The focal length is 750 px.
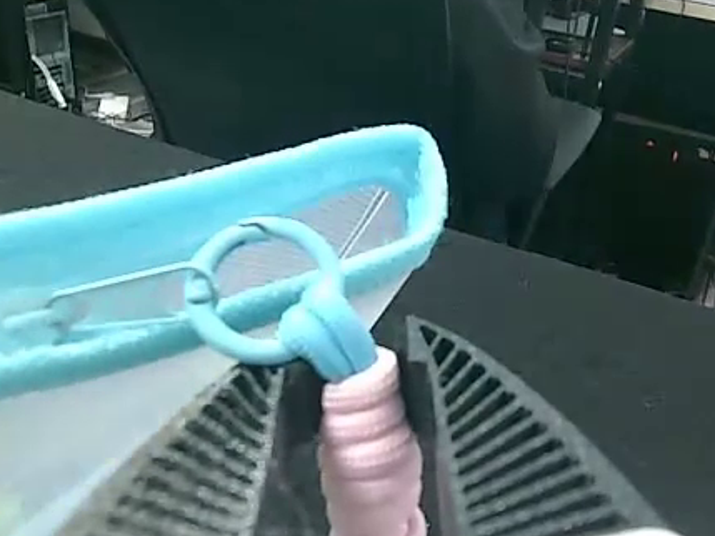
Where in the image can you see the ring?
(264, 228)

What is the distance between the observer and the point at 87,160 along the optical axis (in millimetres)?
525

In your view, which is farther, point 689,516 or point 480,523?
point 689,516

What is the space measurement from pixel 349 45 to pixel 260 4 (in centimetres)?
7.7

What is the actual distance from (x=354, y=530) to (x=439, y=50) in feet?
1.658

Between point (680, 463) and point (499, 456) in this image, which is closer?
point (499, 456)

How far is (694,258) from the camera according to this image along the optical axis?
4.863 ft

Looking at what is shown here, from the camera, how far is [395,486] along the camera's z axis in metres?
0.123

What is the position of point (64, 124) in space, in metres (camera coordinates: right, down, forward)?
(-0.215, -0.107, 0.568)

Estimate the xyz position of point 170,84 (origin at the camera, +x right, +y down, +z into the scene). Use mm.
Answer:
(-177, -176, 723)

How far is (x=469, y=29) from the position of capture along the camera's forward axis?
1.984ft

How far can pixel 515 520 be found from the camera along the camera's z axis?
0.086m

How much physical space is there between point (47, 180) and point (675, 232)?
128.1 centimetres

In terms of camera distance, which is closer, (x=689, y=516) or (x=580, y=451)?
(x=580, y=451)

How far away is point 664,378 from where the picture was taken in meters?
0.361

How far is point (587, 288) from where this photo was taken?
0.418 m

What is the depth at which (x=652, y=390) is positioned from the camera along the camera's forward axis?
354mm

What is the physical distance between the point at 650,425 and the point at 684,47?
127.8cm
